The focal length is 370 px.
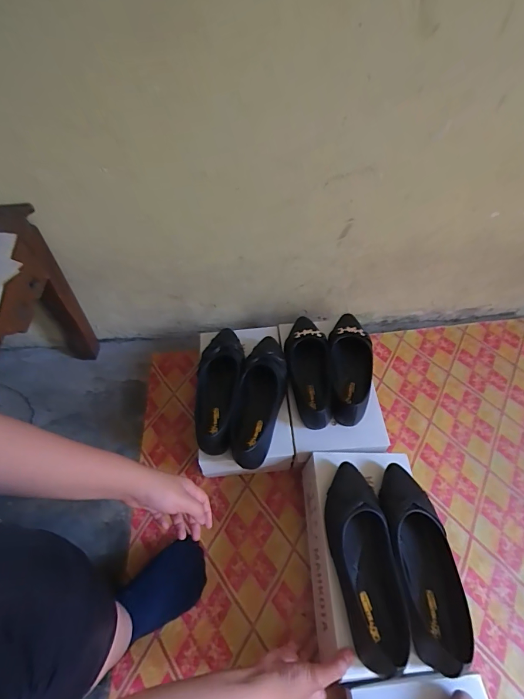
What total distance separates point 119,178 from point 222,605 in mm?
676

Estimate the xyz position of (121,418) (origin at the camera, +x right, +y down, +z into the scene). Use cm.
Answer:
(-29.4, 14.5, 78.4)

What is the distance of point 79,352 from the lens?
840 millimetres

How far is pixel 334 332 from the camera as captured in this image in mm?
717

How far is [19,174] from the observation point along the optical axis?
0.534 m

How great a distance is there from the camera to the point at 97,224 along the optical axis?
1.999ft

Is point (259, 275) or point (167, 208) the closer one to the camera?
point (167, 208)

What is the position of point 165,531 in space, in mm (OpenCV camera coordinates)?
(-169, 318, 653)

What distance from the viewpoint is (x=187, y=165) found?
0.553 meters

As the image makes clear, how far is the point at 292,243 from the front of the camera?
699 millimetres

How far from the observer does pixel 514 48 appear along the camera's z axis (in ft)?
1.616

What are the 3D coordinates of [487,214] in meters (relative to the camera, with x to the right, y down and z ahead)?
(0.415, -0.249, 0.687)

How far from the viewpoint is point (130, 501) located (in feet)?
1.482

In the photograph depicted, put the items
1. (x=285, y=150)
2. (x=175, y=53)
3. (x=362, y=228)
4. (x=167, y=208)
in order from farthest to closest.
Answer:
(x=362, y=228)
(x=167, y=208)
(x=285, y=150)
(x=175, y=53)

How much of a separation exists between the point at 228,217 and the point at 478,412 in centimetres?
63.3

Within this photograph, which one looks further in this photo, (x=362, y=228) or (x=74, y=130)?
(x=362, y=228)

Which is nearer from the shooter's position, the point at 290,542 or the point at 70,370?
the point at 290,542

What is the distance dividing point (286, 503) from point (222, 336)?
33.1 centimetres

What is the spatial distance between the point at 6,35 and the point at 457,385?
90.7 cm

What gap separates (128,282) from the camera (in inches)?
28.87

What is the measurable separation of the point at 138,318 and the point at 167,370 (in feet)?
0.435

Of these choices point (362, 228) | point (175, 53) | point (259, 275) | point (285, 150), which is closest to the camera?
point (175, 53)
